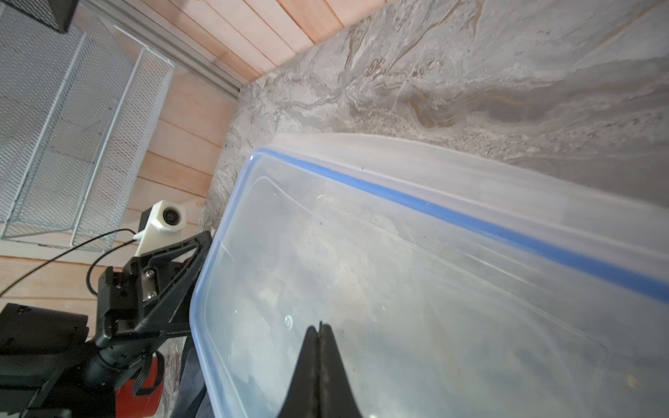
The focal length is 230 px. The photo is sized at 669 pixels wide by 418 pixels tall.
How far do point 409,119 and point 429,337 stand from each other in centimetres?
15.6

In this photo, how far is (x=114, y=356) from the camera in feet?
0.693

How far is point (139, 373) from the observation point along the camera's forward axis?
23.5 centimetres

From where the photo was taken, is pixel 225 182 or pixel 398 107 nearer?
pixel 398 107

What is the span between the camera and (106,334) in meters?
0.196

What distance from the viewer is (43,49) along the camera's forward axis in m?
0.338

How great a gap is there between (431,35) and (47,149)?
53.7 cm

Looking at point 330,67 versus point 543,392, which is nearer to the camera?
point 543,392

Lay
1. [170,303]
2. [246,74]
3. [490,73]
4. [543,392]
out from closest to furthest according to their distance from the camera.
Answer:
1. [543,392]
2. [490,73]
3. [170,303]
4. [246,74]

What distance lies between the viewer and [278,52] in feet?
1.441

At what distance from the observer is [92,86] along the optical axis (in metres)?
0.374

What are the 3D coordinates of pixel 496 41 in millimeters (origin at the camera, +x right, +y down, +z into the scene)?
(124, -108, 165)

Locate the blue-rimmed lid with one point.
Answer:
(398, 290)

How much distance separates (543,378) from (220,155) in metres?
0.563

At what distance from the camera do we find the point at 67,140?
36.5 cm

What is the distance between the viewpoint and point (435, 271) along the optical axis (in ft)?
0.508

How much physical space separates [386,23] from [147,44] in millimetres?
481

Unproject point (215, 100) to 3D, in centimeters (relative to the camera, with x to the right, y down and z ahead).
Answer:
(-25.5, -23.7, 56.5)
